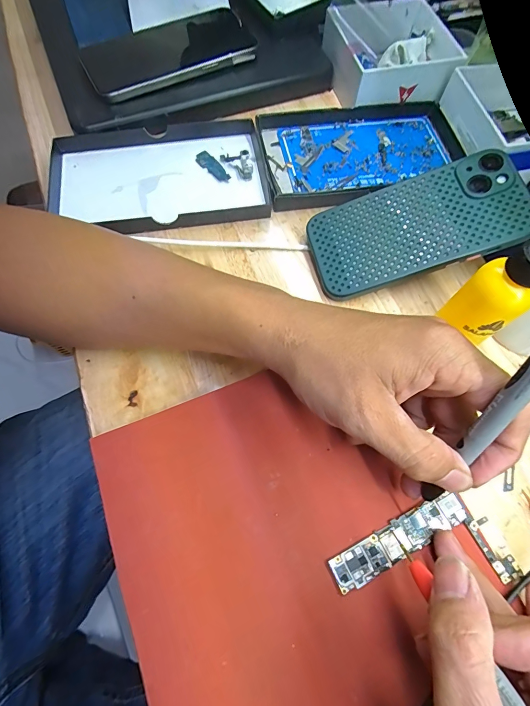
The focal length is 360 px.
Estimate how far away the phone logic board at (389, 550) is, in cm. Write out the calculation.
Endpoints: (335, 580), (460, 500)
Physical size ≈ 8.3 cm
Size in the image = sqrt((460 - 335)^2 + (580 - 500)^2) = 148 px
Distance from the camera = focal length * physical size / size in the image = 360 * 8.3 / 148 = 20.2 cm
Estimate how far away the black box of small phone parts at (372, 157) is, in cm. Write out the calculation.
Endpoints: (266, 166), (461, 146)
Physical size ≈ 17.4 cm
Size in the image = sqrt((461 - 266)^2 + (166 - 146)^2) = 196 px
Distance from the camera = focal length * physical size / size in the image = 360 * 17.4 / 196 = 32.0 cm
